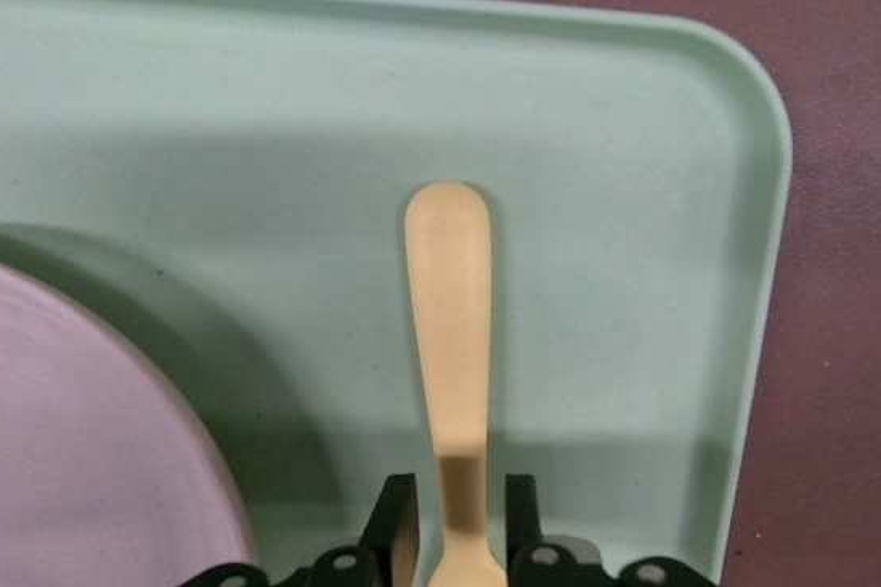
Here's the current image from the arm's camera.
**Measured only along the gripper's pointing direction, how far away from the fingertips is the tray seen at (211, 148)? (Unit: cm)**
That'd be 1 centimeter.

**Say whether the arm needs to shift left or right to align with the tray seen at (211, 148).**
Left!

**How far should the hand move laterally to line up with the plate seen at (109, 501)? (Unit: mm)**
103 millimeters to the left.

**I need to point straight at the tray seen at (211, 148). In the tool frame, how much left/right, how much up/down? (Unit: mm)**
You'd move 66 millimeters to the left and 95 millimeters up.

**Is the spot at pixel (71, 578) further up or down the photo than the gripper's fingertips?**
In the photo, the spot at pixel (71, 578) appears further down.

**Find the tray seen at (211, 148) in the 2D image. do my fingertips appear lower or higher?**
In the 2D image, the fingertips appear lower than the tray seen at (211, 148).

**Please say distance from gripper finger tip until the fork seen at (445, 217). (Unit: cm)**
8 centimeters, roughly.

